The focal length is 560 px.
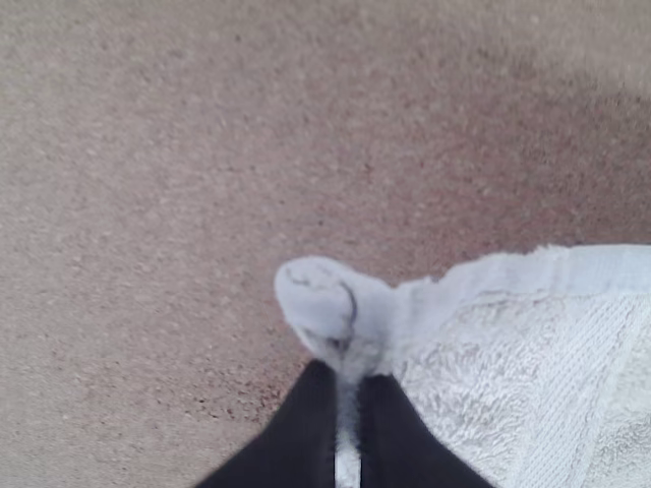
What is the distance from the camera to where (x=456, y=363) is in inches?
5.16

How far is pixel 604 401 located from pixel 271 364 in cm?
9.2

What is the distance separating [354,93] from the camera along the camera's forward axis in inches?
4.74

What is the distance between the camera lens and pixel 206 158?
12.4 centimetres

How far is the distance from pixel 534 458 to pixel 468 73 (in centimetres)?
10.4

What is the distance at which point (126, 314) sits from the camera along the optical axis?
13.5 cm

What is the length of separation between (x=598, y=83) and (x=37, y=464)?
0.677ft

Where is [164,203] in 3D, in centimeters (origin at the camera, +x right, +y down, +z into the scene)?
(-4.4, -1.2, 12.7)

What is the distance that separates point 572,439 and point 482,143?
0.086 metres

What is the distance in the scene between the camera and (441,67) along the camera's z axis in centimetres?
11.9

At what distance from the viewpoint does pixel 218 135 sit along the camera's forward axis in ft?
0.403

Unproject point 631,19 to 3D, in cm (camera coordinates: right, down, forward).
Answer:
(7.2, -6.0, 11.4)

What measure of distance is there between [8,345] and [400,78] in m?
0.135

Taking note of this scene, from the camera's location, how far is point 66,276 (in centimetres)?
13.2

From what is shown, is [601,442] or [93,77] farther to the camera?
[601,442]

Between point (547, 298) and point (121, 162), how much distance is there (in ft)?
0.358

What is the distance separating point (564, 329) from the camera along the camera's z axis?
0.131m

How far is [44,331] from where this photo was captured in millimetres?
137

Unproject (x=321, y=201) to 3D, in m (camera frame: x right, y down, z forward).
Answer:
(-0.007, -0.012, 0.127)
